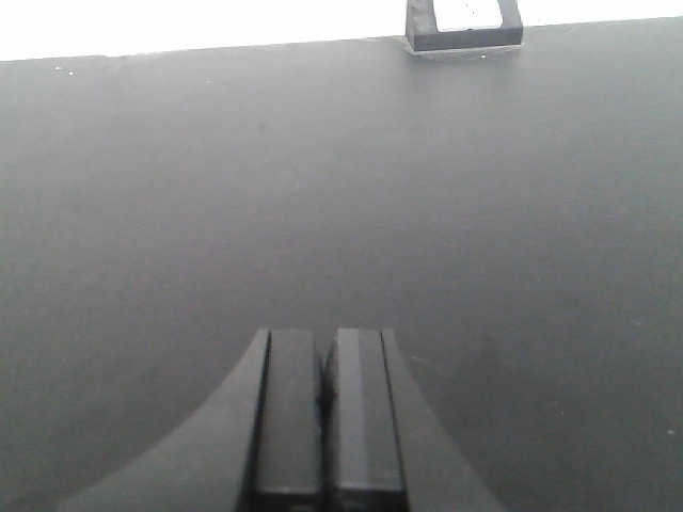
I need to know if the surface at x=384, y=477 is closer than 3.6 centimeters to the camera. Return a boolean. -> False
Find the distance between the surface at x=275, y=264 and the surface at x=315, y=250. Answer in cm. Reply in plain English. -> 3.0 centimeters or so.
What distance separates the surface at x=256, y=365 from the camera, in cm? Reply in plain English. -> Estimated at 10.1 centimeters.
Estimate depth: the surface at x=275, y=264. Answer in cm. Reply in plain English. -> About 36.1 centimeters.
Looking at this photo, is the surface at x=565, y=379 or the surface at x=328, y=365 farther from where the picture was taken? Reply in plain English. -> The surface at x=565, y=379 is the farther one.
